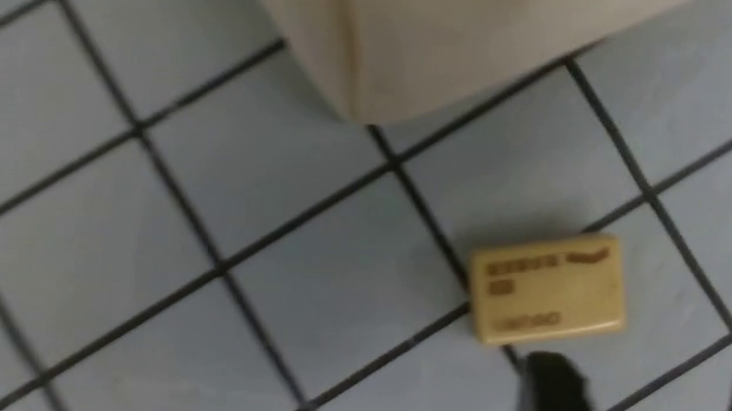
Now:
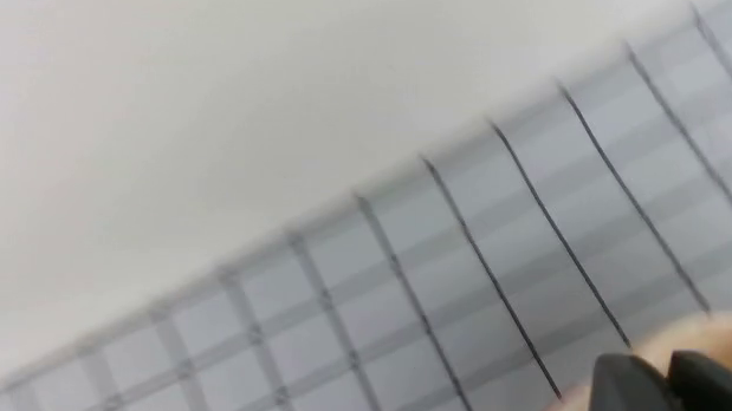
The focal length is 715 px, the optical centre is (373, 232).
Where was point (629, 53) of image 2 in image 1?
out of view
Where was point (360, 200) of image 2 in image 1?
out of view
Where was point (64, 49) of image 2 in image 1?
out of view
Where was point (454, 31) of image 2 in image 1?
out of view
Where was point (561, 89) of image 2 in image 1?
out of view
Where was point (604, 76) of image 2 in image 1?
out of view
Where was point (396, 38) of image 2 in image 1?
out of view
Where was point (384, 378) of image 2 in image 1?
out of view
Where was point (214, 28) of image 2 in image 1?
out of view
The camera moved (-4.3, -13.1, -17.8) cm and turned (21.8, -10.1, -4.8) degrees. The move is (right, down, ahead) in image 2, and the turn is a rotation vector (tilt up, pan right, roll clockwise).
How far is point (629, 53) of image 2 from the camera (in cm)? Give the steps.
Match in image 1: out of view, so can't triangulate
Estimated depth ~ 45.5 cm
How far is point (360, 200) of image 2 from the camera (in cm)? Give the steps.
Match in image 1: out of view, so can't triangulate
Estimated depth ~ 43.4 cm
